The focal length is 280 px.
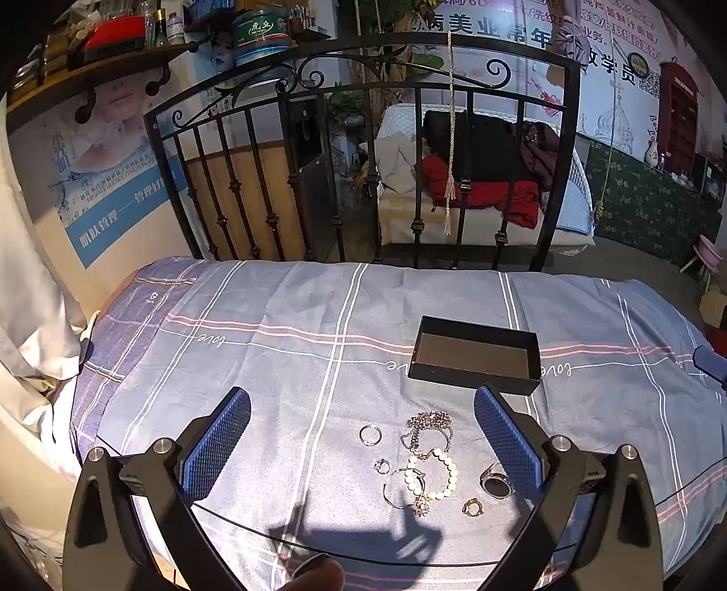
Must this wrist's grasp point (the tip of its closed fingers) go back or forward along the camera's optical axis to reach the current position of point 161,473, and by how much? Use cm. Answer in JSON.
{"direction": "back", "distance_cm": 7.9}

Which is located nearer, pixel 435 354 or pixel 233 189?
pixel 435 354

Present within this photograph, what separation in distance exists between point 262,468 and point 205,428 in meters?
0.29

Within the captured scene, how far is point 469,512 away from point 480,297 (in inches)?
15.15

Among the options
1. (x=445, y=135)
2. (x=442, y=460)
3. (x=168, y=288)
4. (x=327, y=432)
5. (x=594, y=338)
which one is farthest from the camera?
(x=445, y=135)

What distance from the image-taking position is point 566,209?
96.8 centimetres

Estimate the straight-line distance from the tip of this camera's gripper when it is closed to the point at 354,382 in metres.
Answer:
0.28

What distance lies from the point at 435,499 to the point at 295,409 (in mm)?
227

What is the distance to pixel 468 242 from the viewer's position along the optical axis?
1.18 meters

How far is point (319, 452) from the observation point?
12.68 inches

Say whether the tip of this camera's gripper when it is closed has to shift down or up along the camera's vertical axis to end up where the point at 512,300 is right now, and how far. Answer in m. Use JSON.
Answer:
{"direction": "up", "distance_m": 0.047}

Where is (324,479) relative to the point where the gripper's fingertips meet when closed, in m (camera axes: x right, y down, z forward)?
(-0.047, 0.178, 0.163)

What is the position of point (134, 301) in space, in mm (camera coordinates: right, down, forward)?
(-646, -14, 590)

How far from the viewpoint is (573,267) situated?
1337 mm

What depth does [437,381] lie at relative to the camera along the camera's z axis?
1.295 feet

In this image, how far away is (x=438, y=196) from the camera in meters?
1.14

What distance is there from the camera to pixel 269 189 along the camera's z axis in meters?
0.75

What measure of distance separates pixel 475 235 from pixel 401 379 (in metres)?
0.98

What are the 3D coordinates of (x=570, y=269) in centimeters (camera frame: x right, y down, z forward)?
(124.7, -22.0, 132.4)

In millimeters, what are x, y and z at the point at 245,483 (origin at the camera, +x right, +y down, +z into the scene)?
(-152, 228, 282)

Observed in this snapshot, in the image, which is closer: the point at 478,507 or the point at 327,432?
the point at 478,507

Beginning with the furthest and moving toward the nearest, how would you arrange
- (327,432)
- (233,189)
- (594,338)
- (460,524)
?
(233,189) > (594,338) > (327,432) > (460,524)

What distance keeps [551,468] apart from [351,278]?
532 millimetres

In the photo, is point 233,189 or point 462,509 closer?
point 462,509

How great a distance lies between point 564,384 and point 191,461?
0.48 meters

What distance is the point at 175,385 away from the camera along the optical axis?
15.74 inches

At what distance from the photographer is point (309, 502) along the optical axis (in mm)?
271
